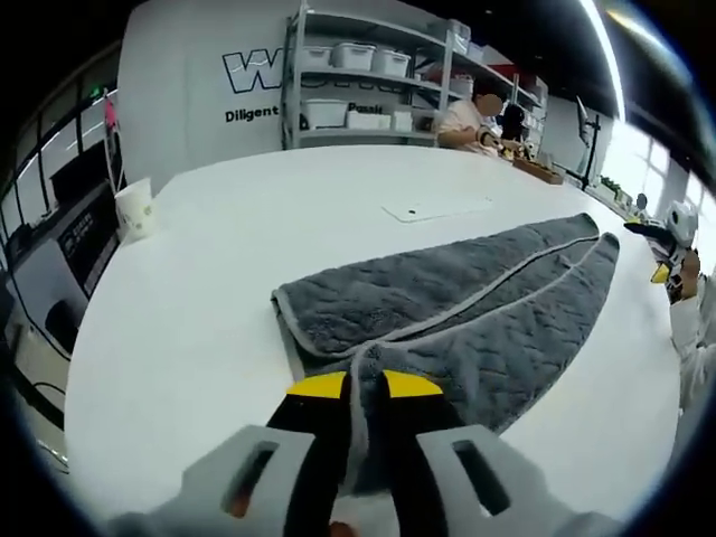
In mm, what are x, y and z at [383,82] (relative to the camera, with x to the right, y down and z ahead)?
(247, -2158, 2119)

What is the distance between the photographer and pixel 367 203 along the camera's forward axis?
363mm

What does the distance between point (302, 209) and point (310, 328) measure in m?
0.24

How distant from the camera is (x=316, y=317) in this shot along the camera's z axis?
0.482ft

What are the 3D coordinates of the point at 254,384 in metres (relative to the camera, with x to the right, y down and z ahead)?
(-0.070, 0.076, 0.130)

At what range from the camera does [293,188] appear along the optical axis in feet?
1.34

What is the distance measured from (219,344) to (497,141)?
144.4cm

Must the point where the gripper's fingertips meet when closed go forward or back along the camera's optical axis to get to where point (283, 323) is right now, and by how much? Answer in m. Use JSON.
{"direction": "forward", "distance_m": 0.049}

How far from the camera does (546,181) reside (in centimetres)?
86.8

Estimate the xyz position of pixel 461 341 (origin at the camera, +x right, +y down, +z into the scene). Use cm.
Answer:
(7.1, 5.3, 15.4)

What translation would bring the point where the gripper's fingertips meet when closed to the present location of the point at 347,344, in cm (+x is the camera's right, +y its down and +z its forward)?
(-0.6, -0.4, 1.7)

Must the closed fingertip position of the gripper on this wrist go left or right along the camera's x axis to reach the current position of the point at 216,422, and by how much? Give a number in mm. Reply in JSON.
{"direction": "left", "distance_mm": 88}

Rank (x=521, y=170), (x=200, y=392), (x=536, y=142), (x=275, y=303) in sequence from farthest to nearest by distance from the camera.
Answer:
(x=536, y=142), (x=521, y=170), (x=275, y=303), (x=200, y=392)

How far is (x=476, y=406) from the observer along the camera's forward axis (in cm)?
11.1

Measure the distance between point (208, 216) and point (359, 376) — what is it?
346 millimetres

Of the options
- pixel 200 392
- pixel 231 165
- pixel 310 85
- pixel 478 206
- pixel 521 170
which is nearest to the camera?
pixel 200 392

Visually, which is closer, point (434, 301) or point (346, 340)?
point (346, 340)

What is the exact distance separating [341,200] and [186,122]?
2.28 metres

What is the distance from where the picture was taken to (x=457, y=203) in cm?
39.8

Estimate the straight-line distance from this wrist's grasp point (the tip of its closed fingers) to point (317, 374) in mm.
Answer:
30

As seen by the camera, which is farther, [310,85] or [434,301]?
[310,85]

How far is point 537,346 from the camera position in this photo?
0.15 meters

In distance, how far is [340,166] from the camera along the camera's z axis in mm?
549

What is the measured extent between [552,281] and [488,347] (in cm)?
16.3

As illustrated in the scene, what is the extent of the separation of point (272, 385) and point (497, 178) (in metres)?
0.81

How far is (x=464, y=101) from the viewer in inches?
44.07

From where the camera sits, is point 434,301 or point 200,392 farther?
point 434,301
